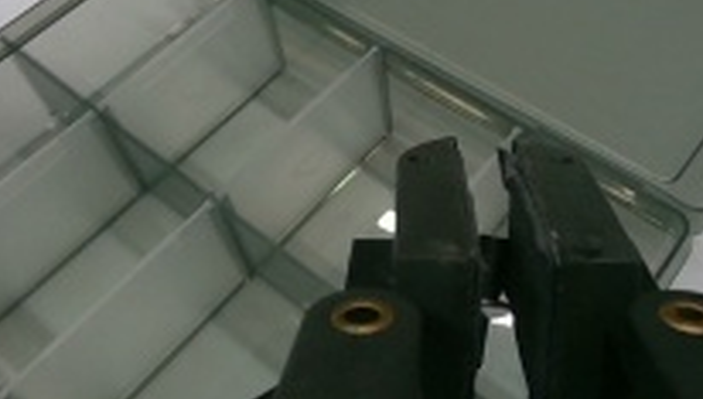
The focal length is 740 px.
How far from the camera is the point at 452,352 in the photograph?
0.245ft

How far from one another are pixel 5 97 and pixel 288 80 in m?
0.089

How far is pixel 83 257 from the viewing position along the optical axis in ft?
0.763

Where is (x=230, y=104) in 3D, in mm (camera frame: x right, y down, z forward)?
(-40, -32, 252)

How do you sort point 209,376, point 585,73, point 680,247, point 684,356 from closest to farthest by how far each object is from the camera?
1. point 684,356
2. point 680,247
3. point 209,376
4. point 585,73

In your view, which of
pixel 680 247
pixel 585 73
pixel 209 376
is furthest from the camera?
pixel 585 73

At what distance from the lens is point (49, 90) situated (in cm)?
22.9

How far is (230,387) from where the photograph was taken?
0.205 meters

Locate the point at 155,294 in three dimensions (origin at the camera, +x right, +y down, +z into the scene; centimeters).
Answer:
(-4.8, 2.3, 19.1)

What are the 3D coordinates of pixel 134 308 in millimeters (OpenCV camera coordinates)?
(-52, 26, 187)

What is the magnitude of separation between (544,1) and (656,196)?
0.112 meters

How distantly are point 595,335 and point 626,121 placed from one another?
0.573ft

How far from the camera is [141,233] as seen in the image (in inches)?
9.23

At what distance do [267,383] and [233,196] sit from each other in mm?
52

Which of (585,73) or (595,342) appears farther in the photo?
(585,73)

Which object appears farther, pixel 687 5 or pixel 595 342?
pixel 687 5

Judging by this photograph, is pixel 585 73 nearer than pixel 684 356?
No

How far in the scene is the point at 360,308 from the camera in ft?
0.227

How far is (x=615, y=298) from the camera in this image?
0.068m

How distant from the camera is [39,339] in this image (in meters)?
0.220

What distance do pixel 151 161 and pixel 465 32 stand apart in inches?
4.60

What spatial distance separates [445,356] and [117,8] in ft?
0.696

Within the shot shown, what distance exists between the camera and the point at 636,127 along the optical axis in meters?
0.226
